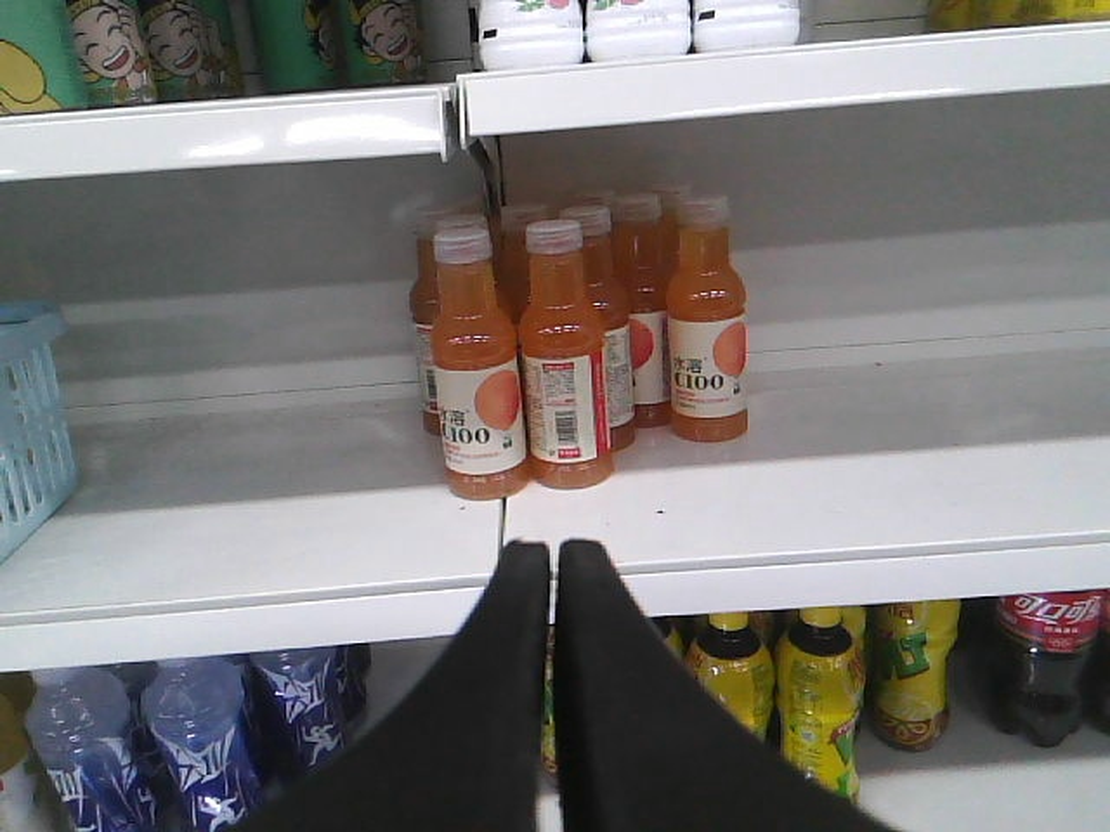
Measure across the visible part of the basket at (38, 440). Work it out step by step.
Real span ≈ 16.7 cm
Edges: (38, 304), (38, 527)
Span in the image = 527 - 304 = 223 px
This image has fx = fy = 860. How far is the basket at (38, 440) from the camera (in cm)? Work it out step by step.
Depth = focal length × real span / span in the image = 860 × 16.7 / 223 = 64.4 cm
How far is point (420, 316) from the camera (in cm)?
72.3
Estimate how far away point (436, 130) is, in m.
0.438
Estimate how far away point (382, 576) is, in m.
0.555
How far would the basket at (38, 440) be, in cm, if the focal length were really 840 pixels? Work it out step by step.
Depth = focal length × real span / span in the image = 840 × 16.7 / 223 = 62.9 cm
